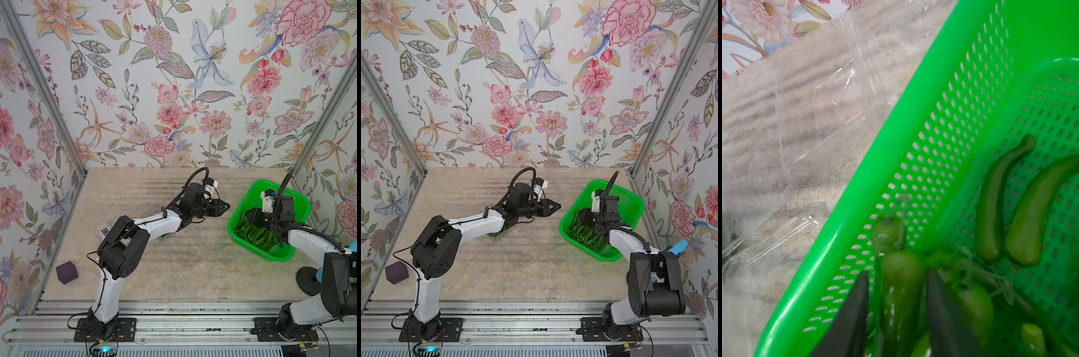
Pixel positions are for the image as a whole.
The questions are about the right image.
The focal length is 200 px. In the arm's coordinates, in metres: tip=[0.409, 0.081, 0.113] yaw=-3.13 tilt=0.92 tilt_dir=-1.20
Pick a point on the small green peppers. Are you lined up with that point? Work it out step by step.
Small green peppers: pixel (1029, 210)
Where the gripper would land if it went straight down: (897, 284)
Offset right in the picture: about 0.067 m
Offset up in the picture: about 0.038 m
Picture right, in the arm's axes = (cos(yaw), sin(yaw)) = (cos(-3.13), sin(-3.13)) = (-1.000, -0.012)
Picture up, in the arm's axes = (-sin(yaw), cos(yaw)) = (0.012, -1.000)
Move = offset right * picture right + offset up * picture up = 0.067 * (-1.000, -0.012) + 0.038 * (0.012, -1.000) = (-0.067, -0.039) m
New position = tip + move = (0.409, 0.081) + (-0.067, -0.039) = (0.342, 0.042) m
Length of the move = sqrt((-0.067)^2 + (-0.039)^2) = 0.078 m
Lined up (within 0.02 m)? 0.078 >= 0.02, so no
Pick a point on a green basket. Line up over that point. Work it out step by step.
Green basket: pixel (831, 247)
Where the gripper would land if it went straight down: (897, 284)
Offset right in the picture: about -0.048 m
Offset up in the picture: about 0.017 m
Picture right, in the arm's axes = (cos(yaw), sin(yaw)) = (cos(-3.13), sin(-3.13)) = (-1.000, -0.012)
Picture up, in the arm's axes = (-sin(yaw), cos(yaw)) = (0.012, -1.000)
Move = offset right * picture right + offset up * picture up = -0.048 * (-1.000, -0.012) + 0.017 * (0.012, -1.000) = (0.048, -0.016) m
New position = tip + move = (0.409, 0.081) + (0.048, -0.016) = (0.457, 0.065) m
Length of the move = sqrt(0.048^2 + (-0.016)^2) = 0.051 m
Already lined up (within 0.02 m)? 0.051 >= 0.02, so no
